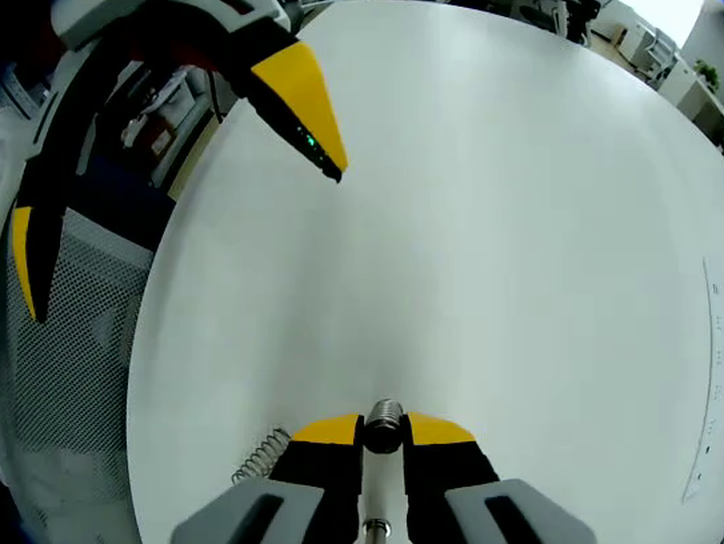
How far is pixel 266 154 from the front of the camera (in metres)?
0.213

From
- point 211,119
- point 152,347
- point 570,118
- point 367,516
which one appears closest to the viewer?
point 367,516

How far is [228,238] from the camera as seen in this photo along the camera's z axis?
0.622 ft

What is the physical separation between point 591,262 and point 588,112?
213 millimetres

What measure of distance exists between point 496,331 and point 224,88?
0.923 metres

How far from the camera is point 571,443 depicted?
0.119 m

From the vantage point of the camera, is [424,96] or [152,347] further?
[424,96]

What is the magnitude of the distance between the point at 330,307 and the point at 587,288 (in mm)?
177

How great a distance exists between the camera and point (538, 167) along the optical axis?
186mm

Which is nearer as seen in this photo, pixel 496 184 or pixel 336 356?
pixel 336 356

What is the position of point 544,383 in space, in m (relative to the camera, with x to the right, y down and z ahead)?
(0.111, 0.068, 0.136)

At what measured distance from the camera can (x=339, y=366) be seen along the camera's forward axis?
0.154m

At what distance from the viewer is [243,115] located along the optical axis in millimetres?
237

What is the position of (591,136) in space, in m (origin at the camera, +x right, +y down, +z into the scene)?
(0.235, -0.148, 0.196)

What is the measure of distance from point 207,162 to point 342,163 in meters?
0.208

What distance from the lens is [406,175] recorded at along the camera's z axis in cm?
19.1

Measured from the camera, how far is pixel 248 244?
7.32 inches

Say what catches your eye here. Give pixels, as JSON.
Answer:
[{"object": "metal pin", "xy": [375, 542]}]
